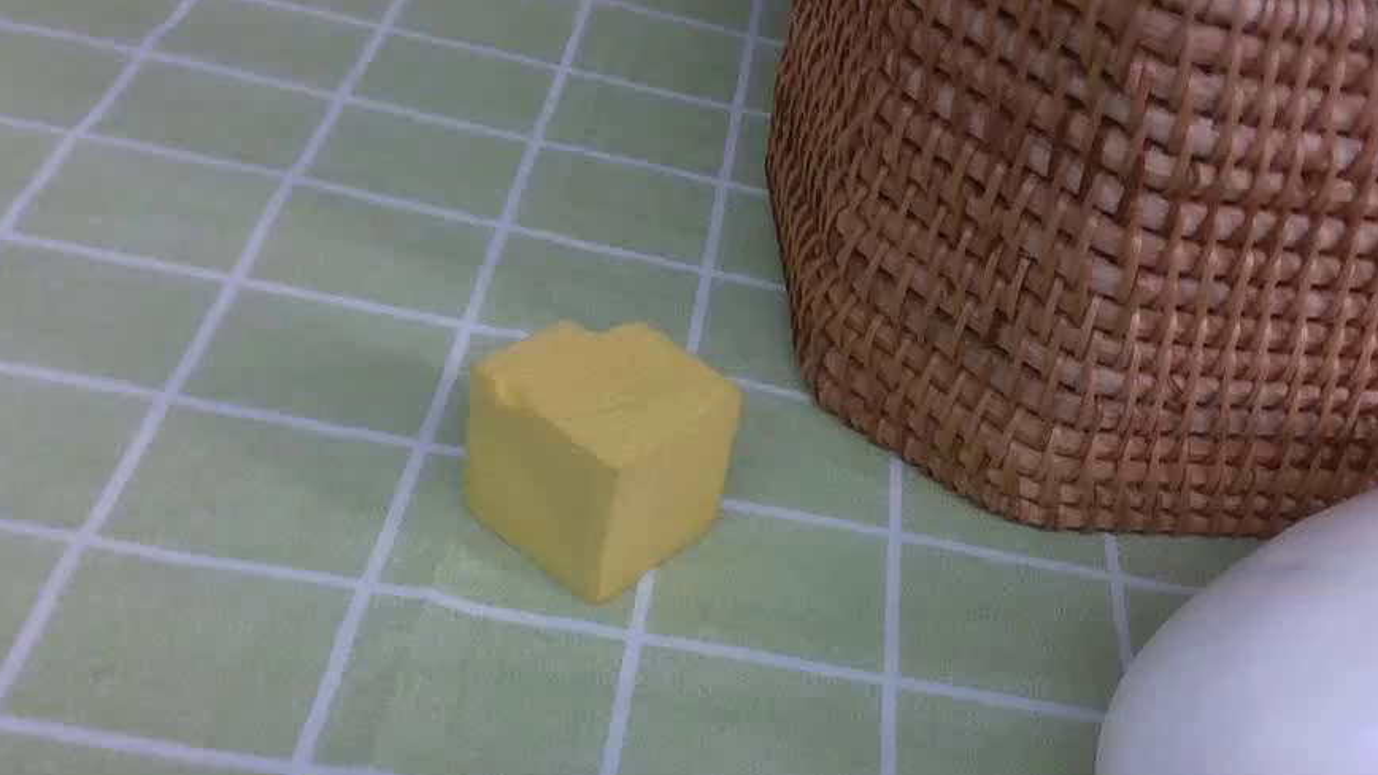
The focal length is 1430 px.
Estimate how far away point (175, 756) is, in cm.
22.7
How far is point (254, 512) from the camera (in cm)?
26.5
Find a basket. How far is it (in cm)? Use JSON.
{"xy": [1251, 245], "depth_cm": 25.9}
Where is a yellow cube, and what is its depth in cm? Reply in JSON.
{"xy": [604, 412], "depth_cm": 24.9}
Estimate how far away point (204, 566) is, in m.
0.254
